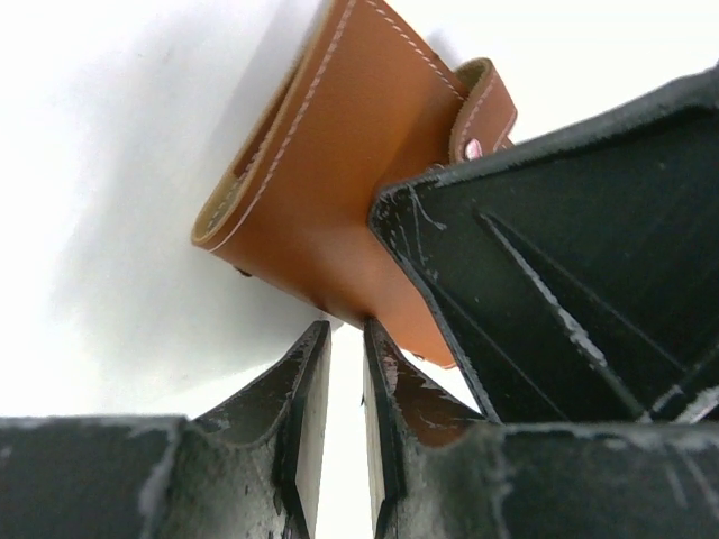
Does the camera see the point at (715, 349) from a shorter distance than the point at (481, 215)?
Yes.
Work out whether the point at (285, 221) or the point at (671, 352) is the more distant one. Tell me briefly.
Probably the point at (285, 221).
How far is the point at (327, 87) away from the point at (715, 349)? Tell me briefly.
About 9.1cm, straight-line.
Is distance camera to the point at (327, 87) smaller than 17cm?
Yes.
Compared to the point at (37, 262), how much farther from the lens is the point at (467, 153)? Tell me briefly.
Around 2.8cm, I think.
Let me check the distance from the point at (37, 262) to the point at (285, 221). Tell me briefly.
Somewhere around 5.5cm.
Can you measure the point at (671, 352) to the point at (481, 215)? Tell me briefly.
About 4.1cm.
